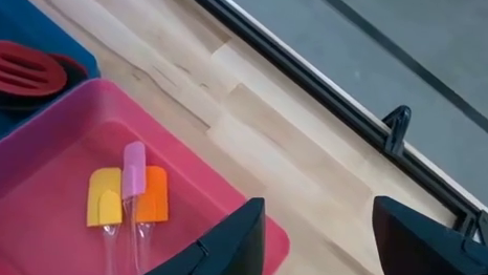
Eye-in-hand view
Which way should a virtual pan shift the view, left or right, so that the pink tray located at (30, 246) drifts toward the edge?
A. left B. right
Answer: B.
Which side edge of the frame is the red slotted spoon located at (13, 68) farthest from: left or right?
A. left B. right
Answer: B.
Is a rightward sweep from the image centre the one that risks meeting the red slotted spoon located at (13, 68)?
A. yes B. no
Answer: B.
